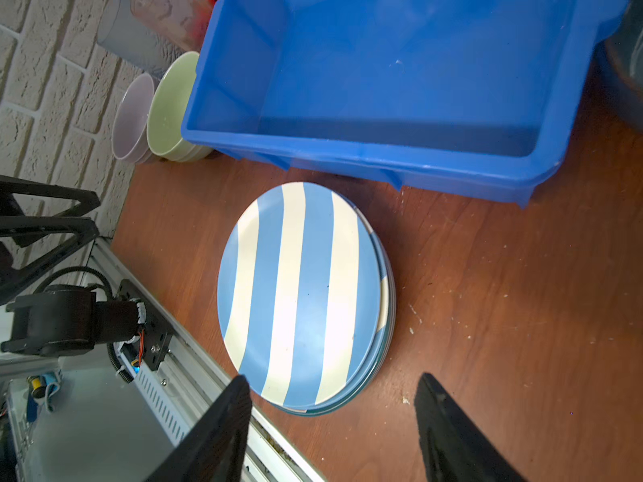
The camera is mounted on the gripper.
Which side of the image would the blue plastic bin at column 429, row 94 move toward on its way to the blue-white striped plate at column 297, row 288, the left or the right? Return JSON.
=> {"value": "left"}
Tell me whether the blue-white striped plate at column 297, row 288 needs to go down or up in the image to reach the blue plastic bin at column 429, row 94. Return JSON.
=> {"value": "up"}
